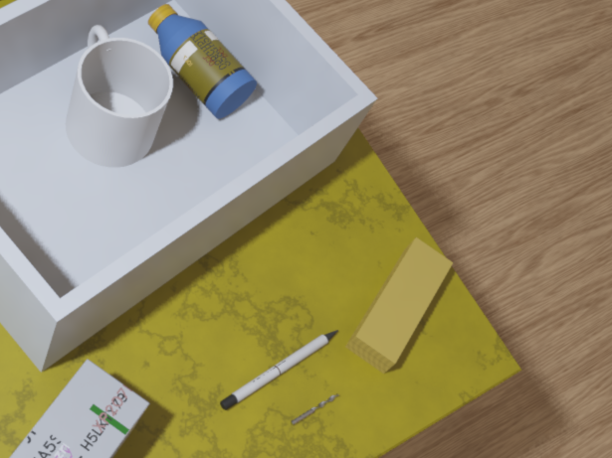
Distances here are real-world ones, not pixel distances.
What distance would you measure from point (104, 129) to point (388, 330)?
32.4 centimetres

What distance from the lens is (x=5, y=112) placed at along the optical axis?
99.9cm

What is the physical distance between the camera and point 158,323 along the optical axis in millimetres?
956

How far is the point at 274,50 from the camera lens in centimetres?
104.8

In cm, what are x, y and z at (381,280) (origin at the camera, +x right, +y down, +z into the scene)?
(7.5, 5.2, 105.3)

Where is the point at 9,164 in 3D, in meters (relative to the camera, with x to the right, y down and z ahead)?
(-0.278, -0.061, 0.976)

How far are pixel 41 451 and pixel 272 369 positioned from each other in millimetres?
241

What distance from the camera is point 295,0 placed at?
2038mm

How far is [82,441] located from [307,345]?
25.3 cm

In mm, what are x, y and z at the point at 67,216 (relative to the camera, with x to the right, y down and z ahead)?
(-222, -12, 971)

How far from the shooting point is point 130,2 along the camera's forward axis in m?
1.054

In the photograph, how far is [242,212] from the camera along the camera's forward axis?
97.0cm

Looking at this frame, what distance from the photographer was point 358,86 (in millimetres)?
998

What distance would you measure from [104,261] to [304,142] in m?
0.213

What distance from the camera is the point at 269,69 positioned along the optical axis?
107.0 centimetres

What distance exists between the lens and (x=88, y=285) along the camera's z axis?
2.695 feet
